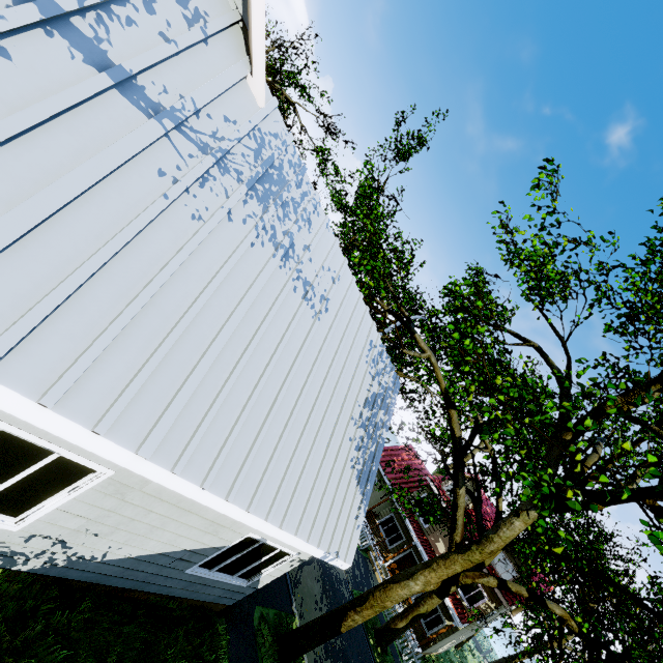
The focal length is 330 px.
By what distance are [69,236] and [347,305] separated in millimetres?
4966

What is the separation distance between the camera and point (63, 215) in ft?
8.98

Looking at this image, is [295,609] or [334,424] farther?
[295,609]

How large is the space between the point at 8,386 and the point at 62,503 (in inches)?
94.8

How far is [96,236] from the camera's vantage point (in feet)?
9.68

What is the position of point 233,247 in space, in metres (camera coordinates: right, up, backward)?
(-1.27, 1.10, -4.31)

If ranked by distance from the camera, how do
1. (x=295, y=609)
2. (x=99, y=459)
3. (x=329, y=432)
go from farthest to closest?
(x=295, y=609)
(x=329, y=432)
(x=99, y=459)

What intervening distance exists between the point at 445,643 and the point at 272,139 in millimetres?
30431

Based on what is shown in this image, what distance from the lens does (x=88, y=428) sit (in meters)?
2.93

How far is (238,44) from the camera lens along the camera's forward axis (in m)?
4.30

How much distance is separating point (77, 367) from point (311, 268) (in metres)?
3.80

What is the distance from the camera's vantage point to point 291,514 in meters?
5.51

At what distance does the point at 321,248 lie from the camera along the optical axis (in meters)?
6.12

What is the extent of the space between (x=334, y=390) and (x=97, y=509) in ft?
13.1

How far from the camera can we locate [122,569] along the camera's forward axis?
17.3 ft

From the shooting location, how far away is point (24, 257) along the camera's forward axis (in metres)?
2.53

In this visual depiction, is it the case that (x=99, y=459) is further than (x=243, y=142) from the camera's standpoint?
No

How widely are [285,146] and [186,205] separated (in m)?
2.18

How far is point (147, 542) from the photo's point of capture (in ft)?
16.6

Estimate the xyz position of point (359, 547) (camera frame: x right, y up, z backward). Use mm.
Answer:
(1873, -14202, -21797)

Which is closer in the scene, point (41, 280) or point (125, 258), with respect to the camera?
point (41, 280)

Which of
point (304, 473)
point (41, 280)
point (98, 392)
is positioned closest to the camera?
point (41, 280)

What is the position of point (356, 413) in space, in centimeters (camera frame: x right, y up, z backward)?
(58, -187, -755)
